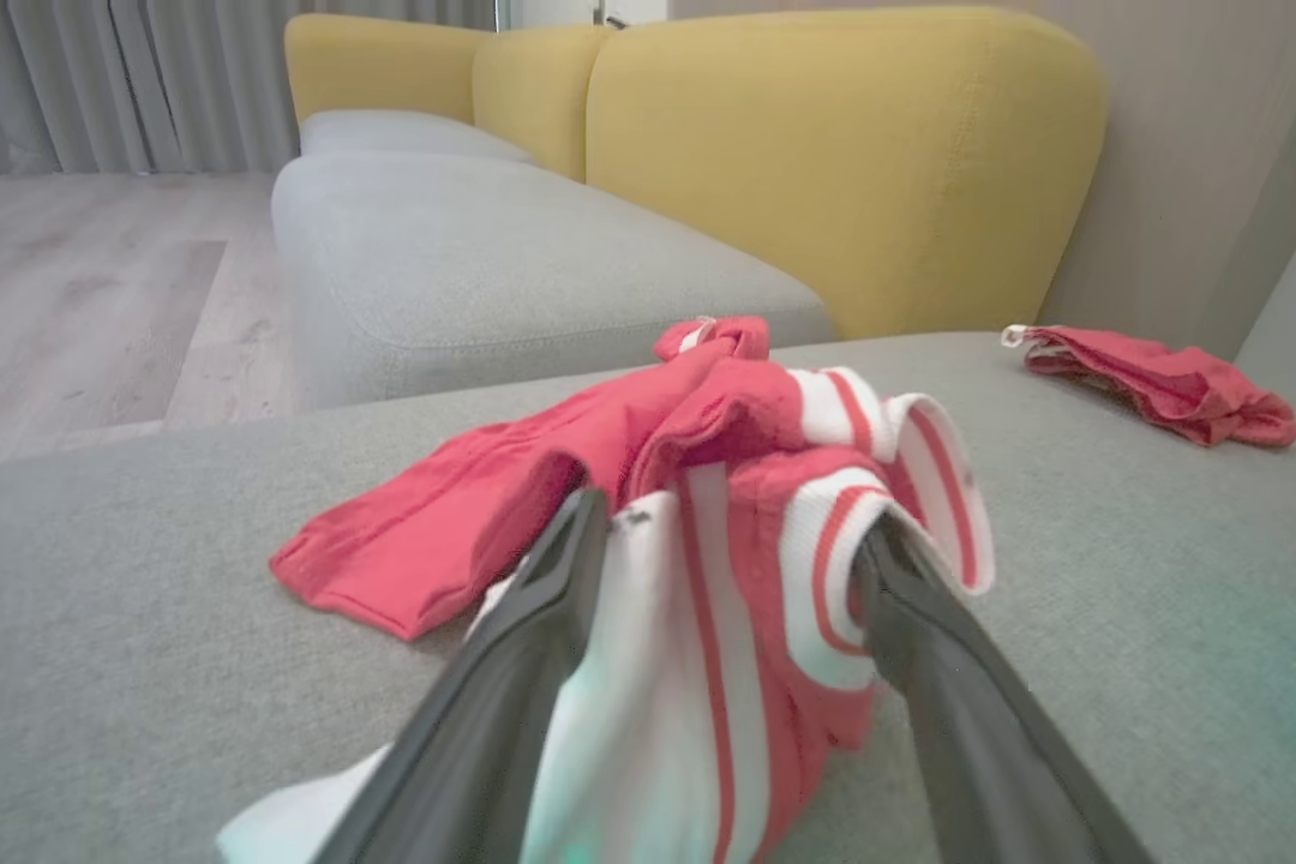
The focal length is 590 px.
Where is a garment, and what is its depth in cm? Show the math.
Position in the image: (1187, 388)
Endpoints: (1042, 327), (1295, 438)
Size in pixels = sqrt((1295 - 1042)^2 + (438 - 327)^2) = 276 px
True size: about 19.0 cm
Depth = focal length * true size / size in pixels = 590 * 19.0 / 276 = 40.6 cm
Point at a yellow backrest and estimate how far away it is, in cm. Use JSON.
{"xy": [868, 139], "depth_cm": 70.4}
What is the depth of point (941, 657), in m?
0.072
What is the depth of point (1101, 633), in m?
0.210
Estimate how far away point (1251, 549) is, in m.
0.277
